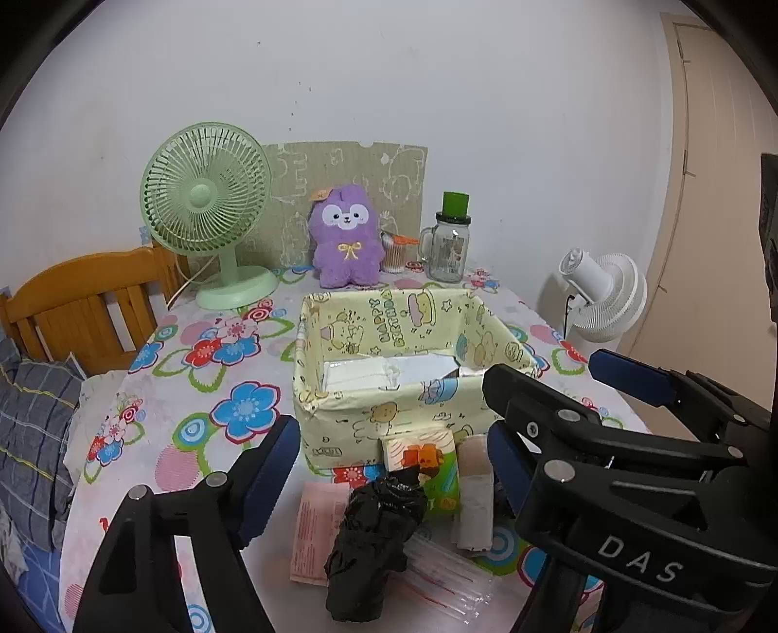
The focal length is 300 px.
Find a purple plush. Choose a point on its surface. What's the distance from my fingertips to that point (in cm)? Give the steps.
Where the fingertips would meet: at (391, 418), depth ≈ 13.1 cm
Purple plush: at (344, 223), depth ≈ 53.5 cm
Ahead = object depth − fingertip depth = 53.5 − 13.1 = 40.4 cm
Right of the fingertips ≈ -9.0 cm
Down from the fingertips ≈ -25.8 cm
Total distance = √(ahead² + right² + down²) = √(40.4² + (-9.0)² + (-25.8)²) = 48.8 cm
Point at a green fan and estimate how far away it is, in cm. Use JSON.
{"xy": [206, 183], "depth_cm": 32.1}
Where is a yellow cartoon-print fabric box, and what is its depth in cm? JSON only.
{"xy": [344, 427], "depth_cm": 20.7}
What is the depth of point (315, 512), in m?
0.203
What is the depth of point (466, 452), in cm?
22.7
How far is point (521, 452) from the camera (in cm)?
8.2
